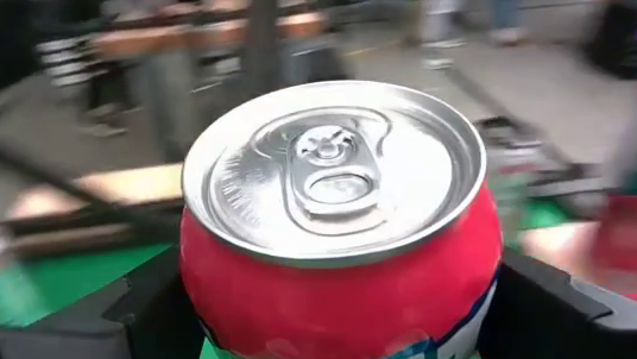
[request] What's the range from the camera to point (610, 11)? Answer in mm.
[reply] Estimated at 2753mm.
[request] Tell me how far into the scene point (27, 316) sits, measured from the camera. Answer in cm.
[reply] Somewhere near 30.1cm.
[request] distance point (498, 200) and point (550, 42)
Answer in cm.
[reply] roughly 395.5cm
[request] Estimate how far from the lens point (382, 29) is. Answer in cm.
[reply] Around 417.6cm.
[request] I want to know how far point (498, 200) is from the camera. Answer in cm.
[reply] Around 34.7cm.
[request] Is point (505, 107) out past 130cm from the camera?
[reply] yes
